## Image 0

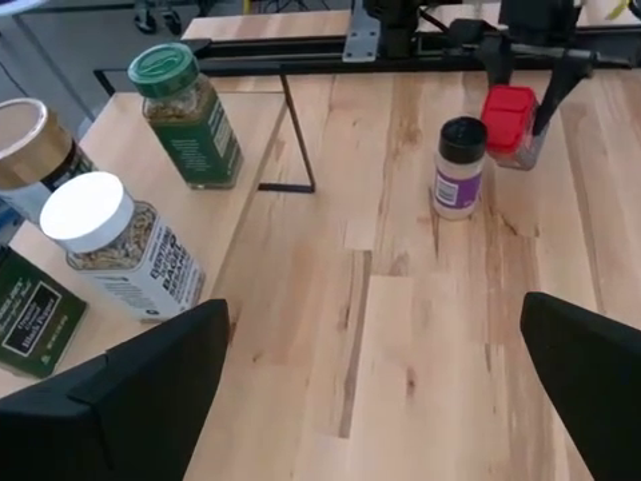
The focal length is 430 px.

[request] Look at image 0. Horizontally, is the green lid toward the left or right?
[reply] left
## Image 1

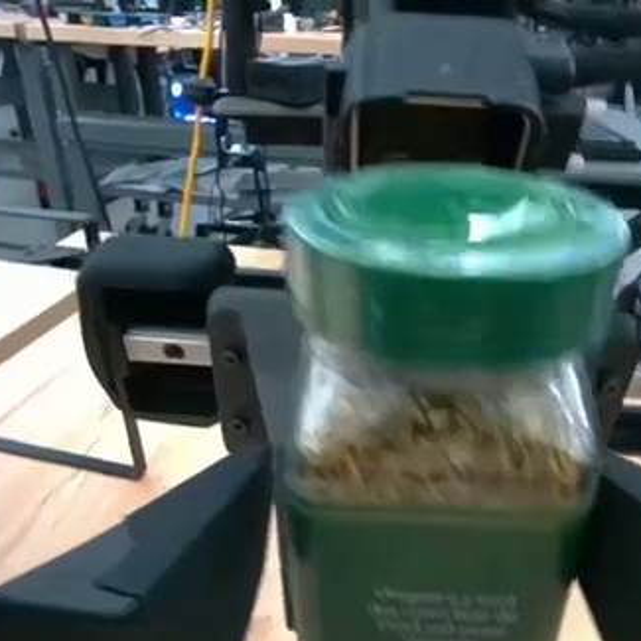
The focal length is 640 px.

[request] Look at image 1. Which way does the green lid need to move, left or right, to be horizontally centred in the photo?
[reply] left
